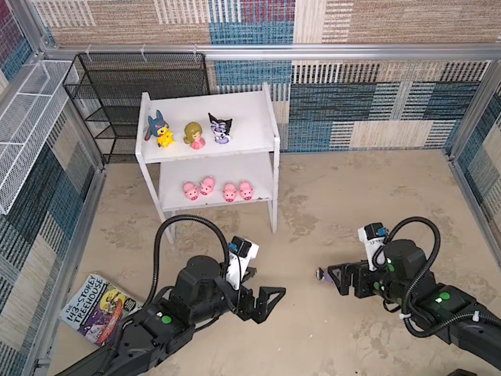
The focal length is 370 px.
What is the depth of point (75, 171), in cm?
113.3
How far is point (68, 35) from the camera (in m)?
0.935
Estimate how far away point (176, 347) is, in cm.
59.0
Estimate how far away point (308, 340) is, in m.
0.858
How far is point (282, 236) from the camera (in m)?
1.035
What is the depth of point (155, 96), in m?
0.890
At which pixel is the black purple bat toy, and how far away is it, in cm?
(220, 128), 74.6 cm
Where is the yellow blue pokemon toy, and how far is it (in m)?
(158, 128), 0.750 m
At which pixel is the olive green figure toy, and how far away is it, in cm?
(192, 130), 75.2 cm
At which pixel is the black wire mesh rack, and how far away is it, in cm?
(108, 89), 106.4 cm
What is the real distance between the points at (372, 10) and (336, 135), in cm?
41.3
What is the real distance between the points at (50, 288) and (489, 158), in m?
1.285
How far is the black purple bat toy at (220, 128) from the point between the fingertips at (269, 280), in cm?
33.1
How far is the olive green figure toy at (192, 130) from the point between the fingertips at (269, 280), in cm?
34.9
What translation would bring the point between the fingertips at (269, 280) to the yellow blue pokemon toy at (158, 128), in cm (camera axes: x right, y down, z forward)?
-22.4, -31.5, -2.9
